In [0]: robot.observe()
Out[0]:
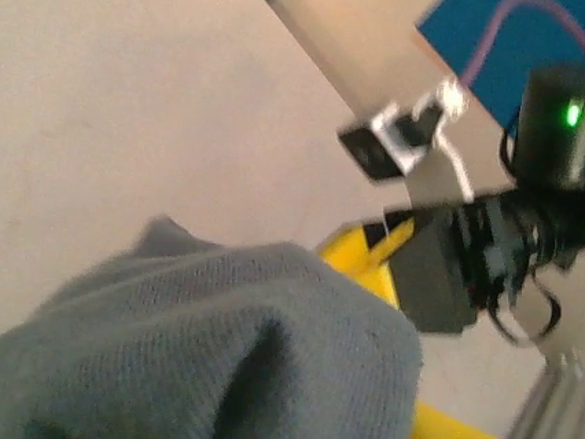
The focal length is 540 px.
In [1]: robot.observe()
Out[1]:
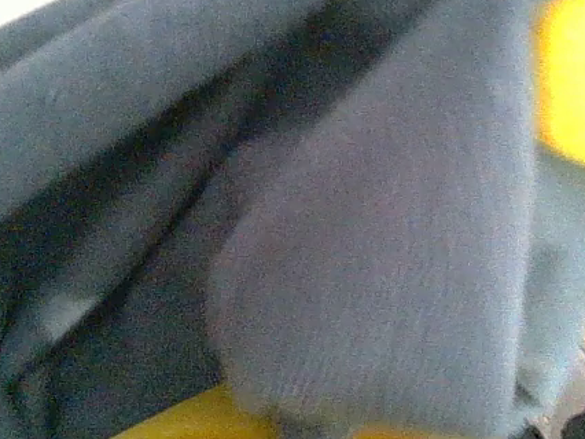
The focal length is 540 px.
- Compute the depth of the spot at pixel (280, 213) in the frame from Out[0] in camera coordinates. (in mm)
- Approximately 573 mm.
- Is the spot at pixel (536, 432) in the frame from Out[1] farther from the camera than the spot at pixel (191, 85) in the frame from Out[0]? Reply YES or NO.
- NO.
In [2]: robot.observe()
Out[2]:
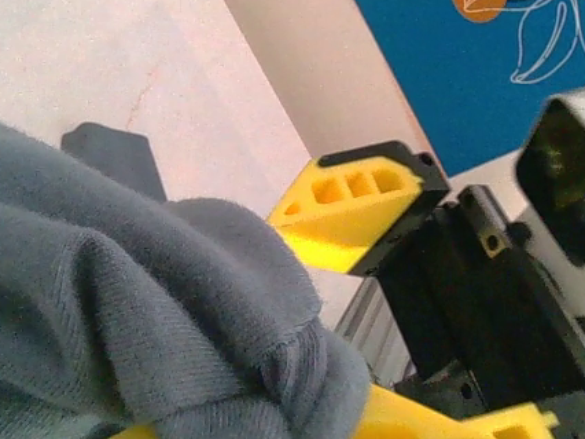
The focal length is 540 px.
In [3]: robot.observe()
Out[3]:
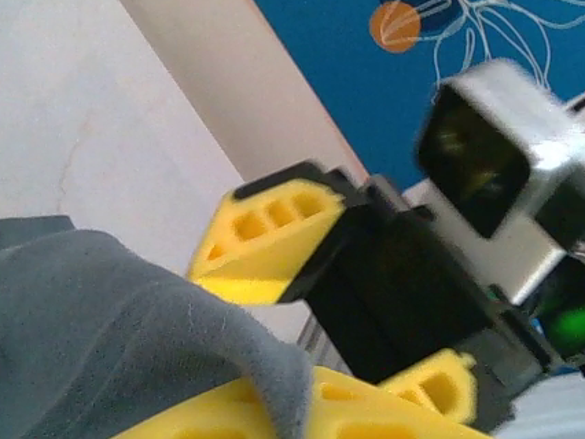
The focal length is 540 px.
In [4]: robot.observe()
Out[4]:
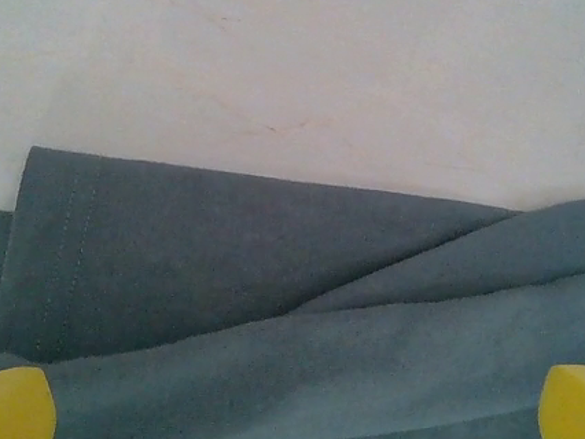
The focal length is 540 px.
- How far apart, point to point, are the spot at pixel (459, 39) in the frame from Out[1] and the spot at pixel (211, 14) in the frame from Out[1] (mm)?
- Approximately 30 mm.
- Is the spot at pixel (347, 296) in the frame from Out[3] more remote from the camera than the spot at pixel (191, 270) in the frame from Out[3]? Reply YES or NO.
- YES.
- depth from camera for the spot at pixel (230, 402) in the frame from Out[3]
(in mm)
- Approximately 78 mm.
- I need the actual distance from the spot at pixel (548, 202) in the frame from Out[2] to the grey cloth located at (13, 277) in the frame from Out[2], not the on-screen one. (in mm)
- Approximately 156 mm.
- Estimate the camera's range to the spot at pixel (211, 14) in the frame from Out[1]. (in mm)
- Approximately 66 mm.
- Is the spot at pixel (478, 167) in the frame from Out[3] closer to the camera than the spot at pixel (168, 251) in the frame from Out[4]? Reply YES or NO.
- YES.
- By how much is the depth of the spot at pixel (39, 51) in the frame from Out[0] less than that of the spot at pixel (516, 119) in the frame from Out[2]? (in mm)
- 144 mm.
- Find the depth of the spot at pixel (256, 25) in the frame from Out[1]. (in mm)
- Approximately 68 mm.
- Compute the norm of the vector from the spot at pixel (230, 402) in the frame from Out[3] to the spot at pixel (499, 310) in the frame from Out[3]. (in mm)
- Approximately 132 mm.
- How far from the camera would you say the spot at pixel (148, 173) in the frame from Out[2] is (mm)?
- Approximately 447 mm.
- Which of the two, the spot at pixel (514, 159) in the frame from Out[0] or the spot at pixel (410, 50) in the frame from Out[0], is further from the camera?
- The spot at pixel (410, 50) in the frame from Out[0].
